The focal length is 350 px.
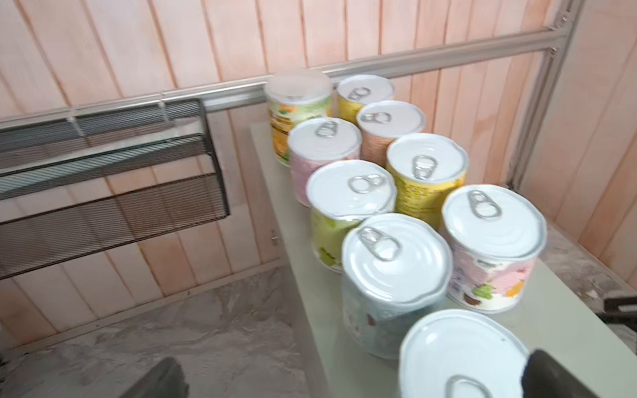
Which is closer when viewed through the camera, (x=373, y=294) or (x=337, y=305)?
(x=373, y=294)

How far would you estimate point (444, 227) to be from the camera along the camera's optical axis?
0.262 meters

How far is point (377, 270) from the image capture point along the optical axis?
23.2cm

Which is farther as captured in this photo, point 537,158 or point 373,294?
point 537,158

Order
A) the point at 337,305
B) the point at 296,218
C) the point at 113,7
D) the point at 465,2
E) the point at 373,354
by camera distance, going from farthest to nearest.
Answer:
the point at 465,2
the point at 113,7
the point at 296,218
the point at 337,305
the point at 373,354

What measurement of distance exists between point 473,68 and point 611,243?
0.488 m

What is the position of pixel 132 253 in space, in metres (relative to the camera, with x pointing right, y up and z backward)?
(-0.338, -0.090, -0.684)

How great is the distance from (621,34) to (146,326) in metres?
1.042

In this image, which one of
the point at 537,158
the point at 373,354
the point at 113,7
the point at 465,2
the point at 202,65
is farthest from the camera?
the point at 537,158

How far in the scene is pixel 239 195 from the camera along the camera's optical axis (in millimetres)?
693

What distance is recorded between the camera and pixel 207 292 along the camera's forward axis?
73.8cm

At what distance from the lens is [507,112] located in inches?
31.68

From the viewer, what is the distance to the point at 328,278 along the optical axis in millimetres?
305

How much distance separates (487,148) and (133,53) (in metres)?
0.784

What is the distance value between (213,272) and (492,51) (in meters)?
0.718

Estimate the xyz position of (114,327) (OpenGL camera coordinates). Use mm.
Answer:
(-373, -221, -702)

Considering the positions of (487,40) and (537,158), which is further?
(537,158)

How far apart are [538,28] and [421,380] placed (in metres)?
0.794

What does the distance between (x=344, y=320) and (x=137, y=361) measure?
0.531 metres

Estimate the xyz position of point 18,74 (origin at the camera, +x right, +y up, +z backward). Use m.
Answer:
(-0.385, 0.153, -0.481)

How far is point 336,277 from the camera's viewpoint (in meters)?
0.306

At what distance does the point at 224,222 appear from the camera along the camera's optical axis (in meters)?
0.717

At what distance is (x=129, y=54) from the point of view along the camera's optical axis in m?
0.506
